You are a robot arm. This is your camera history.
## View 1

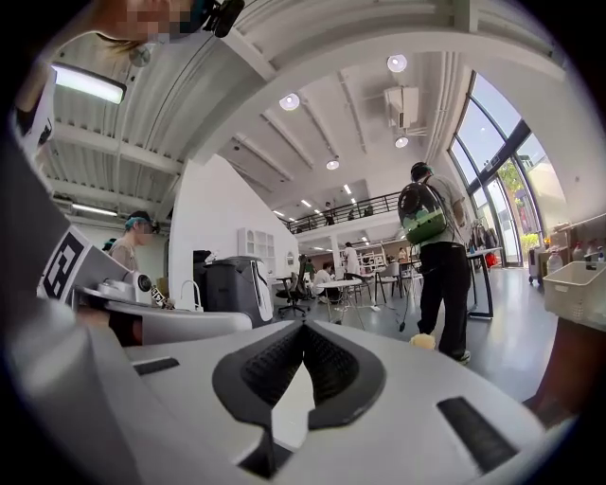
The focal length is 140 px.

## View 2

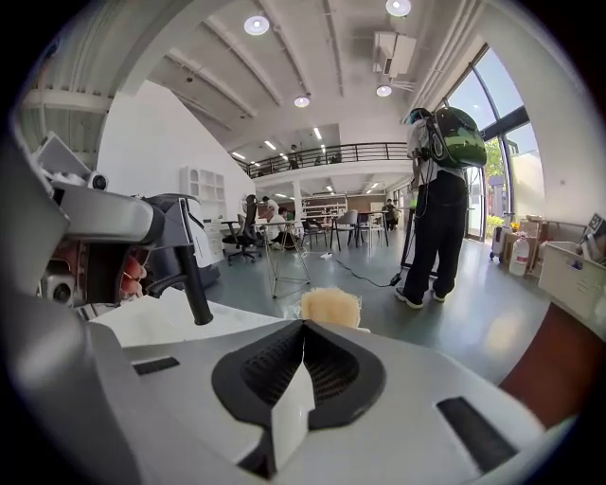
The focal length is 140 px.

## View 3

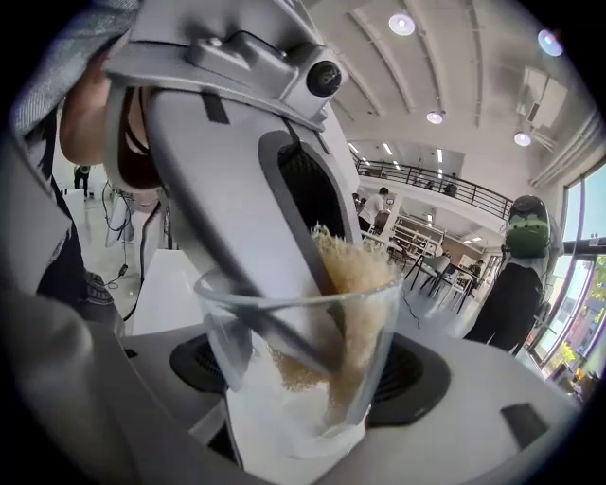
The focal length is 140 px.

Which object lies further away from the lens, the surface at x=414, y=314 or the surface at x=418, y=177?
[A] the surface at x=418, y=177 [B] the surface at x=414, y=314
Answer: A
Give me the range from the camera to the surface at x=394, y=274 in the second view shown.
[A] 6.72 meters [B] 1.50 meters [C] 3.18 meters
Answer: B
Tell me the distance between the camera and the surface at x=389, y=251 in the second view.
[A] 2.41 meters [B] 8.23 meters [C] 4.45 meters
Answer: A
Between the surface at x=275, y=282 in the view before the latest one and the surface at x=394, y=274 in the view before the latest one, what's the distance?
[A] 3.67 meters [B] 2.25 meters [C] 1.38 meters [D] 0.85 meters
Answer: C
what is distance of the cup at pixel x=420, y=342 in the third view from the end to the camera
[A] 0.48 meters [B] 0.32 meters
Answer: B
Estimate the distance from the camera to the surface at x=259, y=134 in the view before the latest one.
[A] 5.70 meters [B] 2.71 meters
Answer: A
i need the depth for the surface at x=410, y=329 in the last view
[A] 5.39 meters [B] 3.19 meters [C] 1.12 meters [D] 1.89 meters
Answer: C
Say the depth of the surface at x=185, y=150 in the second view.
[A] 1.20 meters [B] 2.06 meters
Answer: B
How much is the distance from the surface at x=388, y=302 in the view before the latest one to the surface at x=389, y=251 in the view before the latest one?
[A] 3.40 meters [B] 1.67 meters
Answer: B
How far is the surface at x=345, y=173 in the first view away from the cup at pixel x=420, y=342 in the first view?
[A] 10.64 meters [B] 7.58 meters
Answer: B
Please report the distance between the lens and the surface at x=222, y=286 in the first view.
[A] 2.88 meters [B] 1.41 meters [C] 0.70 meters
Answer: B
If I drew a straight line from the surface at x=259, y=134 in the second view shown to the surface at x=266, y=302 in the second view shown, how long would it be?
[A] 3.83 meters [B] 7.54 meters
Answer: B
